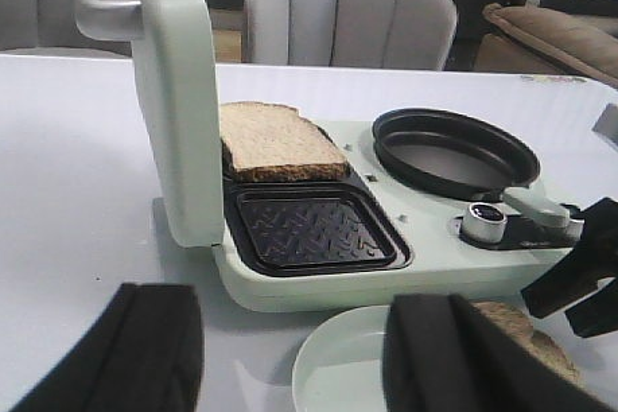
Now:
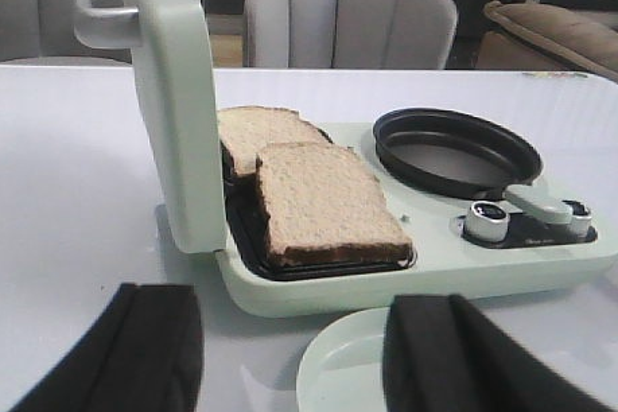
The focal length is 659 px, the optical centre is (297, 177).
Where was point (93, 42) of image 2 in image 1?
[94, 33]
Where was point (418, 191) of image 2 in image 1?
[416, 191]
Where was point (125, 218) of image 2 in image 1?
[122, 211]
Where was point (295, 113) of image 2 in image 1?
[294, 110]
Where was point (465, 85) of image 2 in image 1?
[463, 86]
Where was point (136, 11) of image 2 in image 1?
[138, 3]
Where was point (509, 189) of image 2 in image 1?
[507, 191]
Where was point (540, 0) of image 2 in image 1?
[539, 4]
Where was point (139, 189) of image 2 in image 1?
[136, 182]
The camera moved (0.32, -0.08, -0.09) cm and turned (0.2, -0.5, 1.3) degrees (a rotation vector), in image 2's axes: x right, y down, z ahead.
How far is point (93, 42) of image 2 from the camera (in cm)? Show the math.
In image 1: (94, 33)
Lens distortion: small
Corrected for the turn = (94, 33) rotated by (-0.2, 0.5, -1.3) degrees = (97, 40)
Disparity in x = 97 − 93 = 4 px, too small to triangulate
Depth by eye ≈ 38.2 cm
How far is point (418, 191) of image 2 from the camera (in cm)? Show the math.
In image 1: (416, 191)
Lens distortion: small
Corrected for the turn = (416, 191) rotated by (-0.2, 0.5, -1.3) degrees = (422, 191)
Disparity in x = 422 − 418 = 4 px, too small to triangulate
Depth by eye ≈ 59.2 cm
